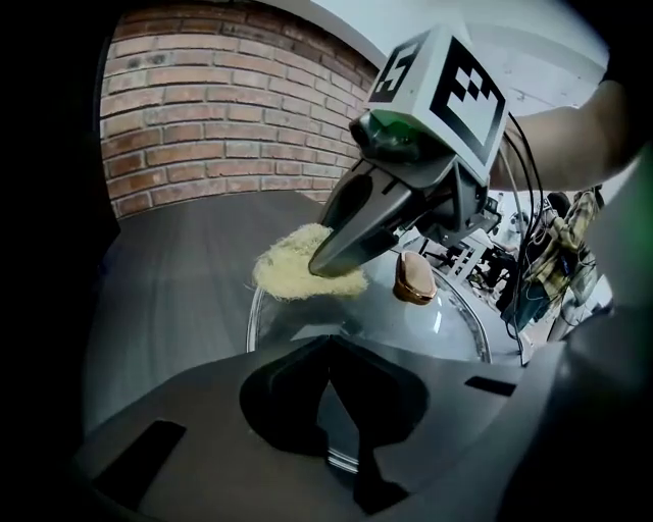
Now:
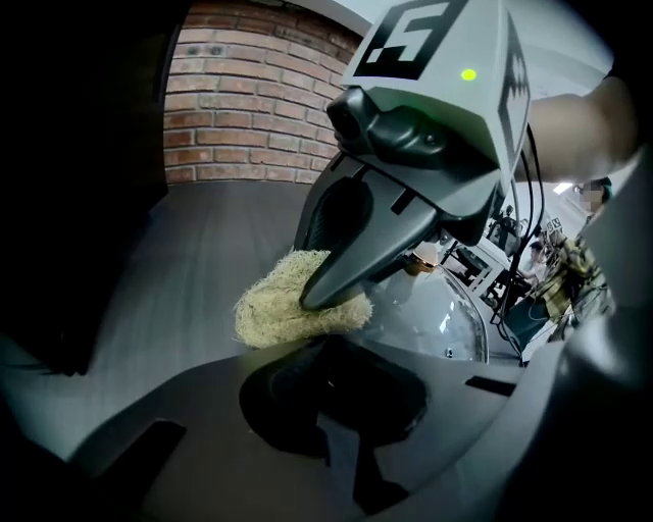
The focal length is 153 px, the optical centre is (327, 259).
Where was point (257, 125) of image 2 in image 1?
[210, 135]
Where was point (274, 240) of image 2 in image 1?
[238, 276]
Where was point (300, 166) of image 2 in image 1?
[264, 173]
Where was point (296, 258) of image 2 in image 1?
moved
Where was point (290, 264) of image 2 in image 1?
moved
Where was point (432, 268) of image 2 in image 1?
[429, 300]
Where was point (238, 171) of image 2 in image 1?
[196, 189]
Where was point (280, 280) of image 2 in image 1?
moved
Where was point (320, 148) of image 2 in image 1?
[284, 150]
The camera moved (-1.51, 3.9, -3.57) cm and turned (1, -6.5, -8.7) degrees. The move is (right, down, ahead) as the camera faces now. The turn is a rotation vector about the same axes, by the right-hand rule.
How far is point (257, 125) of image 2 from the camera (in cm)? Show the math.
Same point in image 1: (210, 135)
Lens distortion: too large to triangulate
Depth ≈ 39.0 cm
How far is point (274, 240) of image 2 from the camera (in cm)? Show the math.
Same point in image 1: (238, 276)
Lens distortion: too large to triangulate
Depth ≈ 23.0 cm
